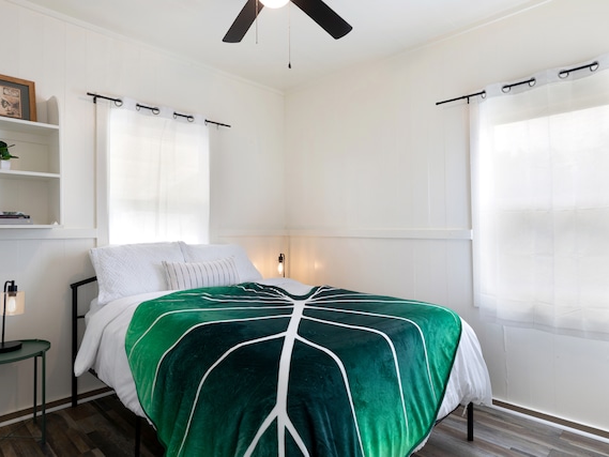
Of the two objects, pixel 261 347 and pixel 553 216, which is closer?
pixel 261 347

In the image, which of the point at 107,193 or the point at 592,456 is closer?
the point at 592,456

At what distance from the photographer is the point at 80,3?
2.52 m

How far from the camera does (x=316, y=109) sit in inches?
158

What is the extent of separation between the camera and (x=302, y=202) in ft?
13.6

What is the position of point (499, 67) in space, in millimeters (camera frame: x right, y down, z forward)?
(1423, -1175, 2789)

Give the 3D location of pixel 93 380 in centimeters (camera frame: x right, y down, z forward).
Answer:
(-160, 115, 277)

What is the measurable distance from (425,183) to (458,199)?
313 millimetres

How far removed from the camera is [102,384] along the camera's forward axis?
281cm

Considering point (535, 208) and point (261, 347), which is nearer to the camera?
point (261, 347)

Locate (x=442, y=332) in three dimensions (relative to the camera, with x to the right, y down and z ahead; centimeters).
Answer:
(70, 53, 193)

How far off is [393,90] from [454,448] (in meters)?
2.78

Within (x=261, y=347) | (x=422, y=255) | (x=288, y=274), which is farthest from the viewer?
(x=288, y=274)

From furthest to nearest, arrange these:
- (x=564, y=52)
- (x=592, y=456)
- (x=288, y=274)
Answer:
1. (x=288, y=274)
2. (x=564, y=52)
3. (x=592, y=456)

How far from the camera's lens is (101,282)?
2.46m

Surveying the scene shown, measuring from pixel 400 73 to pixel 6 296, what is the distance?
3371mm

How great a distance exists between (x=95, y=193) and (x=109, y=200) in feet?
0.37

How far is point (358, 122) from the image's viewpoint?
365cm

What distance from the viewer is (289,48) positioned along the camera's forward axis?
3253mm

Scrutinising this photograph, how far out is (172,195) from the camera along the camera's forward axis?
128 inches

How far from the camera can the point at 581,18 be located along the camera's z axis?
2.45m

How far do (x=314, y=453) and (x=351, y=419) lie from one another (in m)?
0.20

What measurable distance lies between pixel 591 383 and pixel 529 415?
0.44 meters
